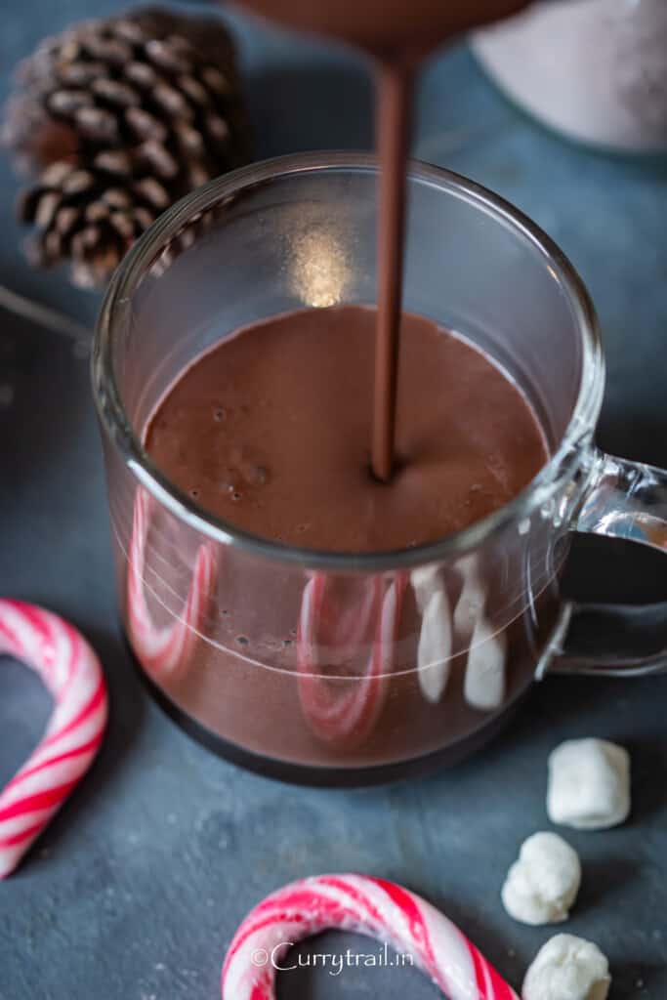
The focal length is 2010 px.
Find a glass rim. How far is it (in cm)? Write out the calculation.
Position in the image: (315, 556)
Opposite edges: (95, 348), (599, 392)
Apparent span = sqrt((599 - 95)**2 + (392 - 348)**2) = 506 px
Actual span ~ 8.5 cm
Depth = focal length * actual span / apparent span = 2010 * 8.5 / 506 = 33.8 cm
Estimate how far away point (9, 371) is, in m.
0.43
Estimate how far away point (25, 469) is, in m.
0.42
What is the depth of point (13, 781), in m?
0.38
